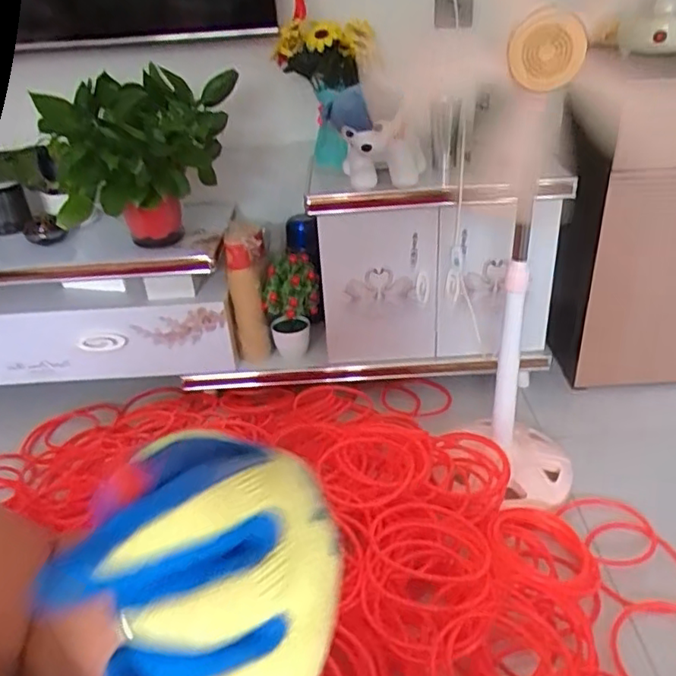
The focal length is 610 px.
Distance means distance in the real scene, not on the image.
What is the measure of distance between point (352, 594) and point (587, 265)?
89.5 cm

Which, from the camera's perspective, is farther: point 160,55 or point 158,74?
point 160,55

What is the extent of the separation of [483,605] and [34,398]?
3.675ft

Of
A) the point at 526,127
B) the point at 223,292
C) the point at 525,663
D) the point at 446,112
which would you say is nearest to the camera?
the point at 525,663

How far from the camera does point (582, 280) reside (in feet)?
4.55

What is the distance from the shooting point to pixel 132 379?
4.656 ft

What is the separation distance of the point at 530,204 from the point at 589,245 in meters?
0.22

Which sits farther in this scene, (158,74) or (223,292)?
(223,292)

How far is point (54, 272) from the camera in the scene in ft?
4.50

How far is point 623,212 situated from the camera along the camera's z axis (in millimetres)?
1231

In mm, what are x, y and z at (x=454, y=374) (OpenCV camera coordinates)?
(269, 83, 1397)

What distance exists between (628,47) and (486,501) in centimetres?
82.1

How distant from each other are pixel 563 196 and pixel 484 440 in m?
0.50

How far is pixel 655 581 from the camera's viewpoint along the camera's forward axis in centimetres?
98.4

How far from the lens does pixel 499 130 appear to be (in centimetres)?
106.2

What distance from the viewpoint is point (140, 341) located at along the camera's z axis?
4.505 ft

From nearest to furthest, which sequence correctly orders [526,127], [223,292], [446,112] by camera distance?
[526,127]
[446,112]
[223,292]

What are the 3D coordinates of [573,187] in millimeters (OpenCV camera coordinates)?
(448, -285, 1152)

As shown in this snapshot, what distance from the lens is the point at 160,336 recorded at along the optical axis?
1.36 metres

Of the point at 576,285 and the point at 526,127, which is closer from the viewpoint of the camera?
the point at 526,127

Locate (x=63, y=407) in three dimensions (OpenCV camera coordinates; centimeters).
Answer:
(-65.1, 16.5, 143.6)

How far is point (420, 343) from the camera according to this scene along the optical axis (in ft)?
4.42

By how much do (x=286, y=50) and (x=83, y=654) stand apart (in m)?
1.18
